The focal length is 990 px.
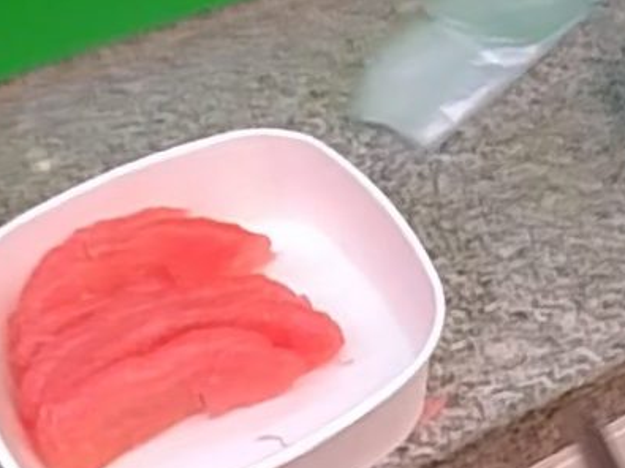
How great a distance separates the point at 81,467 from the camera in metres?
0.378

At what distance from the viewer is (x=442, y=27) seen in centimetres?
54.6

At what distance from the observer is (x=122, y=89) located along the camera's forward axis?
22.16 inches

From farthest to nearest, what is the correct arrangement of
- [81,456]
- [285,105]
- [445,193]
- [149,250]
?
[285,105], [445,193], [149,250], [81,456]

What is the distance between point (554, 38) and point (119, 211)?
0.840ft

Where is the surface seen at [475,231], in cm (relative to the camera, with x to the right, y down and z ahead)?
(7.5, -0.1, 45.3)

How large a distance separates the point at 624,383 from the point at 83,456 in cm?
21.6

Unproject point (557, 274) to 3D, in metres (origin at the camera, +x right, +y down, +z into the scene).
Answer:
(0.108, 0.018, 0.428)

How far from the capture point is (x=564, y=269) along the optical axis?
42.9cm

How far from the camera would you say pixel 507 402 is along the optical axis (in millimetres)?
386

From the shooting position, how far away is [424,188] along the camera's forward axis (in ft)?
1.568

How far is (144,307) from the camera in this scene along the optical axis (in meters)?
0.388

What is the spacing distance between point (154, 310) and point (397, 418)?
0.101 metres

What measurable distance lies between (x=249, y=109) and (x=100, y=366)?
208 millimetres

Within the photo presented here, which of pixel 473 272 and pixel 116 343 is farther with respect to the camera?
pixel 473 272

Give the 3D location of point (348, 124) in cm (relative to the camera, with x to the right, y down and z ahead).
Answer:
(2.0, -5.7, 51.9)

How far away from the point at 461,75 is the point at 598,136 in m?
0.077

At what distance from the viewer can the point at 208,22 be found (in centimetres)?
59.6

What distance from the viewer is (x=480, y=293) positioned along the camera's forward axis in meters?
0.428

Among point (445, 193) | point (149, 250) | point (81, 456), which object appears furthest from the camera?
point (445, 193)

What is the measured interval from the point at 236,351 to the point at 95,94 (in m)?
0.244

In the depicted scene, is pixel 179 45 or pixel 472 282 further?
pixel 179 45

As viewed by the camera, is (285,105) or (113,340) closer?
(113,340)
